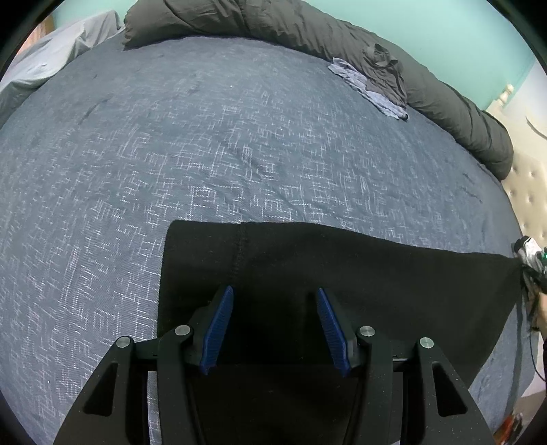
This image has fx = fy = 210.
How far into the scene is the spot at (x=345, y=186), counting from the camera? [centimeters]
22.1 cm
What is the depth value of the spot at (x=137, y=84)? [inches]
8.7 in
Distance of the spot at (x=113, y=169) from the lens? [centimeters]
15.2 cm
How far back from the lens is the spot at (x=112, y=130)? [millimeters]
172 mm
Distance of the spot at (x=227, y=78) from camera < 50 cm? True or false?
True
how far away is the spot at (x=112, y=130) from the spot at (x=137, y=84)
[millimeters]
131 mm
